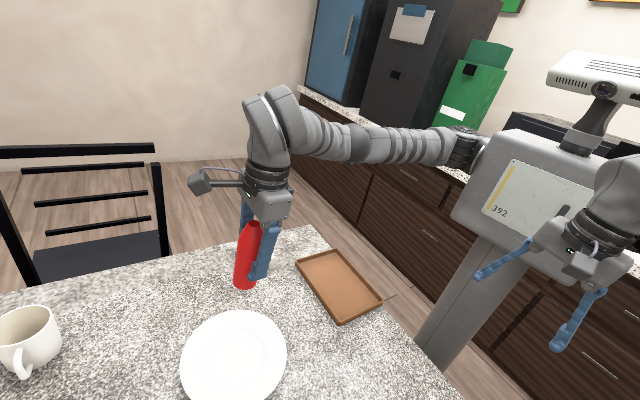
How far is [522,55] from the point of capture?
7.268ft

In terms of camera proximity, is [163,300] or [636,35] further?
[636,35]

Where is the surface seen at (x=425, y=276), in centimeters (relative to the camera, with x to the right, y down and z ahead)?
(72.7, 52.7, 191.9)

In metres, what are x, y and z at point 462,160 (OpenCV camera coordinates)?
(0.405, -0.112, 0.791)

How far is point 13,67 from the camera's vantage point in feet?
6.33

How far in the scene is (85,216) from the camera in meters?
1.96

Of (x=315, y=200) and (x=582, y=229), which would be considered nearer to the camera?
(x=582, y=229)

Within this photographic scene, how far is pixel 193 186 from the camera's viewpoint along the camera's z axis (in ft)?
1.19

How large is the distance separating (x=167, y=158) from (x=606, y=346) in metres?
3.37

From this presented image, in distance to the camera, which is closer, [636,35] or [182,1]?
[636,35]

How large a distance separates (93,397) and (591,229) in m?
0.88

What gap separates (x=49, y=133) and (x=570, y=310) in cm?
360.4

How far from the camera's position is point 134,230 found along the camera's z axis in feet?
6.37

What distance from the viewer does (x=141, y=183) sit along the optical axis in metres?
2.43

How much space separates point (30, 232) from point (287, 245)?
1849 mm

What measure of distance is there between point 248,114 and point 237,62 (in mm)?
2732

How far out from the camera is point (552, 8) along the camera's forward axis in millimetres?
2030

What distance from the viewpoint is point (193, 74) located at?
8.333 feet

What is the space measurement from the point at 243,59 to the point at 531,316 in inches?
116.62

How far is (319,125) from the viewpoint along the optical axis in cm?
44.2

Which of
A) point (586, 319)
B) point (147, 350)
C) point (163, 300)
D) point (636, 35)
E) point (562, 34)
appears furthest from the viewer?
point (562, 34)

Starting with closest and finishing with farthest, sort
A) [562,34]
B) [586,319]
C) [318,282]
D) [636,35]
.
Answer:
[318,282] < [586,319] < [636,35] < [562,34]

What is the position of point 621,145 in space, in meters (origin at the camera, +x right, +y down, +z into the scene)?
(1.276, -0.231, 1.179)
